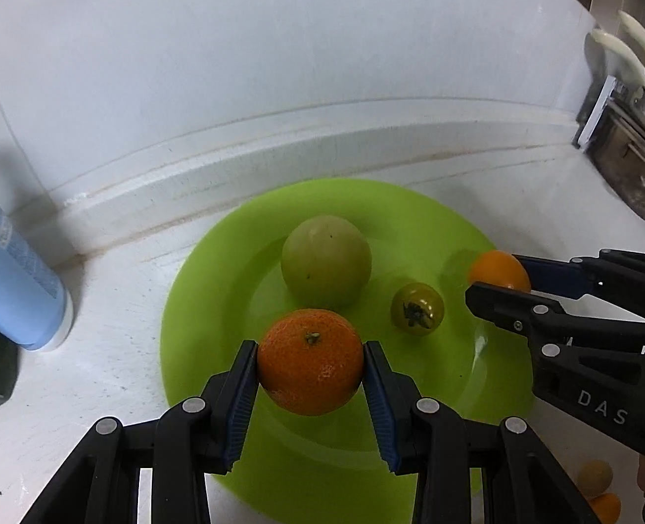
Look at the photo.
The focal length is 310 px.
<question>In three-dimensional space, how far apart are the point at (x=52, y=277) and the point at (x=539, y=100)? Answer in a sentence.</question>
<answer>distance from the point at (x=52, y=277) to the point at (x=539, y=100) is roughly 0.554m</answer>
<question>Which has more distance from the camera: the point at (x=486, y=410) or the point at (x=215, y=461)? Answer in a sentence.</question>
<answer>Checking the point at (x=215, y=461) against the point at (x=486, y=410), the farther from the camera turns out to be the point at (x=486, y=410).</answer>
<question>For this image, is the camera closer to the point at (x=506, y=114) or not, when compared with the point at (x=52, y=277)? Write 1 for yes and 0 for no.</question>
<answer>0</answer>
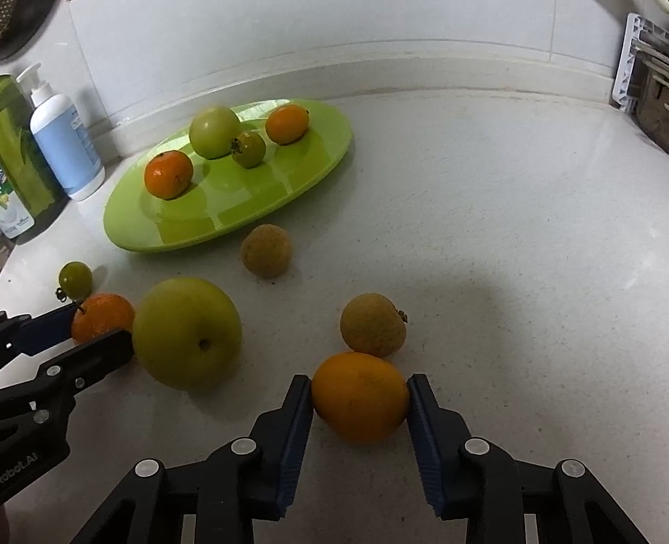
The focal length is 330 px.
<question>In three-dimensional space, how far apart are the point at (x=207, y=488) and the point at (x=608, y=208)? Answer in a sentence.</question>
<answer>distance from the point at (x=207, y=488) to the point at (x=608, y=208) is roughly 0.288m</answer>
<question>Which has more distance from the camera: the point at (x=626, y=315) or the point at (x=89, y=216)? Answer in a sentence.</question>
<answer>Checking the point at (x=89, y=216) against the point at (x=626, y=315), the farther from the camera turns out to be the point at (x=89, y=216).</answer>
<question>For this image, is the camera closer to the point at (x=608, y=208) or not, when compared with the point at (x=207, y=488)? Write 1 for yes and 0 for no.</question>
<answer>0</answer>
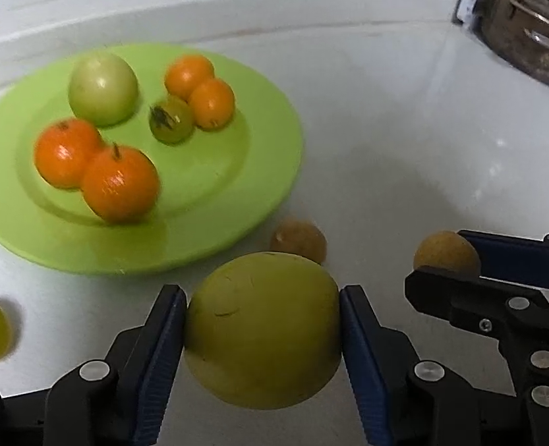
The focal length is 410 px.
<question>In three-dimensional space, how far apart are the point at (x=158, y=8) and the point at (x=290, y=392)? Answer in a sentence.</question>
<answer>distance from the point at (x=158, y=8) to the point at (x=290, y=392) is roughly 0.338m</answer>
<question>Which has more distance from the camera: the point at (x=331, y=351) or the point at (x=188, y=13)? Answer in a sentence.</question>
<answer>Checking the point at (x=188, y=13) against the point at (x=331, y=351), the farther from the camera turns out to be the point at (x=188, y=13).</answer>
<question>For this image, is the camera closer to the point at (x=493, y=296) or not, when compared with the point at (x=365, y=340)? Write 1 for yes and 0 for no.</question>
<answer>0</answer>
